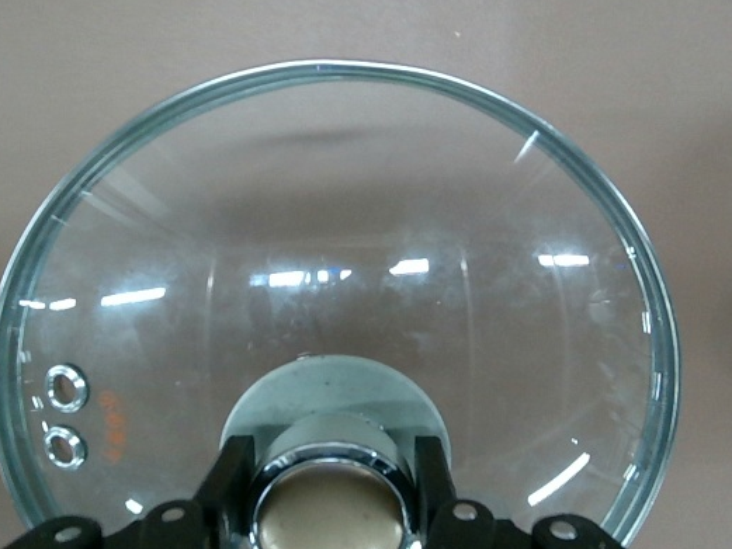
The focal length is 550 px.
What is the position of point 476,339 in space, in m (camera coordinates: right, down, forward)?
(0.061, 0.035, 0.300)

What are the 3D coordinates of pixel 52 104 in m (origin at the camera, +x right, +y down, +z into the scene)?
(-0.177, -0.096, 0.303)

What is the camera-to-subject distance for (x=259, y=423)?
160 millimetres

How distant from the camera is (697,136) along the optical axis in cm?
33.0

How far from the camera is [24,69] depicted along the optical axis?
29.7 centimetres

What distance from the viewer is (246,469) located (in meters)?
0.152

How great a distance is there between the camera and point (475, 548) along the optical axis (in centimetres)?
10.4

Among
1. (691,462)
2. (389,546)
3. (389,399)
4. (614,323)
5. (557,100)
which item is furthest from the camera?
(691,462)

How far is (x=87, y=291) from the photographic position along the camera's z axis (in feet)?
0.656

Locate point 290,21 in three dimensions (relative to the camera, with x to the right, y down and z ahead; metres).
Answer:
(-0.042, -0.141, 0.299)

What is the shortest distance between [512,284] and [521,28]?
14.7 cm

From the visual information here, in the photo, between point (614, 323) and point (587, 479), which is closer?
point (587, 479)

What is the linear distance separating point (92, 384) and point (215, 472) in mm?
93

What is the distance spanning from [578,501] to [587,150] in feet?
0.667

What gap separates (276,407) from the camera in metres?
0.160

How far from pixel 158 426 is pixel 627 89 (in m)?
0.311

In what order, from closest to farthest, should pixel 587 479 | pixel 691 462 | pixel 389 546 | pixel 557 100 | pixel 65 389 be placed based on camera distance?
pixel 389 546 < pixel 65 389 < pixel 587 479 < pixel 557 100 < pixel 691 462

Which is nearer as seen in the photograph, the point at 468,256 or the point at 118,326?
the point at 118,326

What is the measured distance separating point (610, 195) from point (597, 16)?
0.182 m

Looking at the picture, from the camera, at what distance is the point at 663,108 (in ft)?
1.064

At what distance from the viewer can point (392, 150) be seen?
29.7 centimetres

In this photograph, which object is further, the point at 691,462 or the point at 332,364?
the point at 691,462

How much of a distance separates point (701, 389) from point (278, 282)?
30.4 centimetres
